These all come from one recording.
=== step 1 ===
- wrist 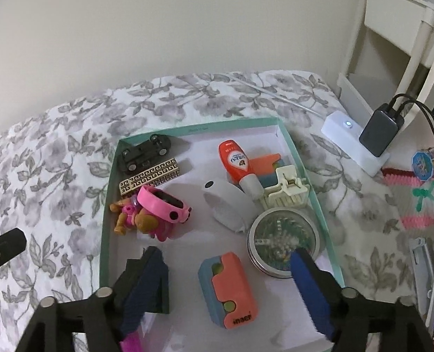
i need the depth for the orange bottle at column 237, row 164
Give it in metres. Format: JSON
{"answer_m": 0.219}

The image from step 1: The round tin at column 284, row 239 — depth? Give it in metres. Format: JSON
{"answer_m": 0.188}

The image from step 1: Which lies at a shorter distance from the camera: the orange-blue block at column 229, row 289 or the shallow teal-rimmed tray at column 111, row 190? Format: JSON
{"answer": "orange-blue block"}

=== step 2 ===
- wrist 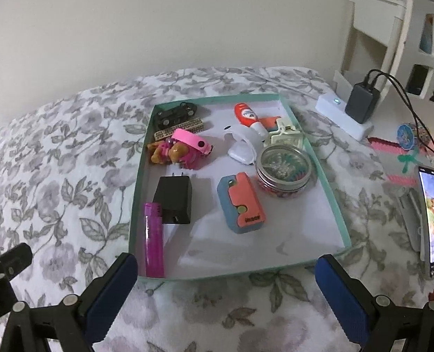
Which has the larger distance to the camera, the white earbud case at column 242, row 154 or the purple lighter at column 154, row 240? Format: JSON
{"answer": "white earbud case"}

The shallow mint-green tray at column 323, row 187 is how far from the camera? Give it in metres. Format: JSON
{"answer_m": 0.238}

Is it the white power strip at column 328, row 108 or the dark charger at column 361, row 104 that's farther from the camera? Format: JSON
{"answer": "white power strip"}

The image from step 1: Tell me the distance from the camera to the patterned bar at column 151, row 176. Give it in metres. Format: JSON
{"answer_m": 0.249}

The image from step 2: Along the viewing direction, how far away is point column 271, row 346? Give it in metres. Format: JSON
{"answer_m": 0.151}

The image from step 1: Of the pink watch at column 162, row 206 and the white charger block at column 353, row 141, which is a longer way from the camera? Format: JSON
{"answer": "white charger block"}

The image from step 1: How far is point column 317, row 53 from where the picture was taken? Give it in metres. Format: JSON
{"answer_m": 0.400}

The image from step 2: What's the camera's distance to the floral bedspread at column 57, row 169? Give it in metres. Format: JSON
{"answer_m": 0.319}

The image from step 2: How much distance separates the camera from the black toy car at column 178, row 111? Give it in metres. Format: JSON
{"answer_m": 0.341}

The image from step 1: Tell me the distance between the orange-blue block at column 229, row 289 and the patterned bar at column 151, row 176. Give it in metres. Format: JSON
{"answer_m": 0.156}

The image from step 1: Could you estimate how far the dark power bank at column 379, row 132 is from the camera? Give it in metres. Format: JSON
{"answer_m": 0.217}

